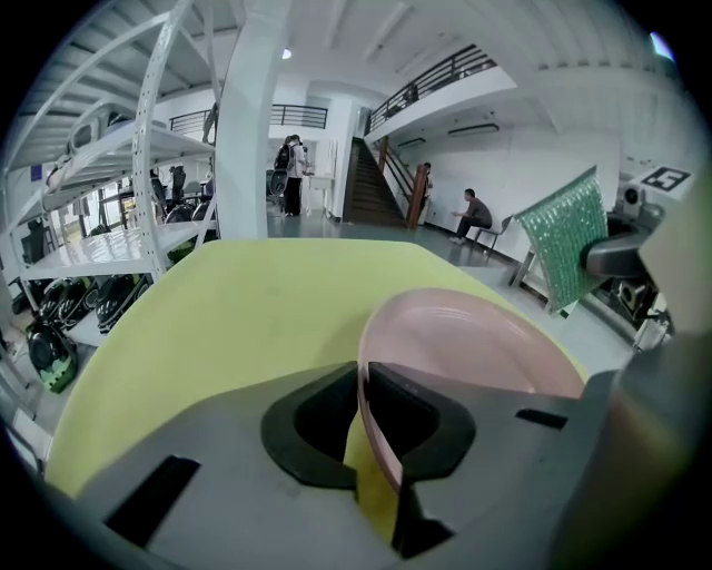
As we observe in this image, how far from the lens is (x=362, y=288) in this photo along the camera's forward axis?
0.263 m

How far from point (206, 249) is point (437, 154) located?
504.1cm

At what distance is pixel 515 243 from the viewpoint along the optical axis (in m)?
2.353

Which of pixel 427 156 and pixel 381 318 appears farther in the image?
pixel 427 156

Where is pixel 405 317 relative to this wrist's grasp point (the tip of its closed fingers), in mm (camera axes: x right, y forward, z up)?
(37, 55, 18)

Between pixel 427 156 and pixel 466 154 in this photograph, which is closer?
pixel 466 154

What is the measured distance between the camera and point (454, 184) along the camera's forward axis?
3.266 m

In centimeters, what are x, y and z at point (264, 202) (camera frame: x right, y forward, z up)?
(-57.6, 86.1, 48.3)

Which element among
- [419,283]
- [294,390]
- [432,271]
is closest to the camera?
[294,390]

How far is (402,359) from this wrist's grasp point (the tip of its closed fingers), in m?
0.047

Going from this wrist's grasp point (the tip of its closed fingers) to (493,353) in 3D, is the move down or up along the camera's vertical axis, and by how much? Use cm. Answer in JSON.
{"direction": "down", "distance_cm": 2.7}

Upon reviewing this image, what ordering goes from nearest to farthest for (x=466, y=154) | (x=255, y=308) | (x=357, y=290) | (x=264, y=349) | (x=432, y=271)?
(x=264, y=349) → (x=255, y=308) → (x=357, y=290) → (x=432, y=271) → (x=466, y=154)

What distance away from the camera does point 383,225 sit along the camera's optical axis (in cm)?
316.2

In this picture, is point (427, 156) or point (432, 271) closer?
point (432, 271)

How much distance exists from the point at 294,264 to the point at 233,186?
75.0 centimetres

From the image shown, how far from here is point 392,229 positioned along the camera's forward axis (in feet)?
9.813

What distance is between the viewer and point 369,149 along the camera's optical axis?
169.16 inches

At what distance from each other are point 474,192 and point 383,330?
12.543 feet

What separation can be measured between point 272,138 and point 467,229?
6.225 meters

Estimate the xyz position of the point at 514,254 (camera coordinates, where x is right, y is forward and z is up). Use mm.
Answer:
(2801, 2401, 523)

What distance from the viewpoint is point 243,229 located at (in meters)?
0.761

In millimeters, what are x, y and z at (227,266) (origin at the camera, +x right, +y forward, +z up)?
(-242, 256, 30)

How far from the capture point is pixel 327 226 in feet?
8.434

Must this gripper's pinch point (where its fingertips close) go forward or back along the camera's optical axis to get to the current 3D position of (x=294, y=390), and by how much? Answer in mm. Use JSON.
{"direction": "back", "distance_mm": 46}

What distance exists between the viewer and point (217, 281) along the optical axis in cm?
21.7

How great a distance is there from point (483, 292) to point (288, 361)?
377 millimetres

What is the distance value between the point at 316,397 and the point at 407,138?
19.449ft
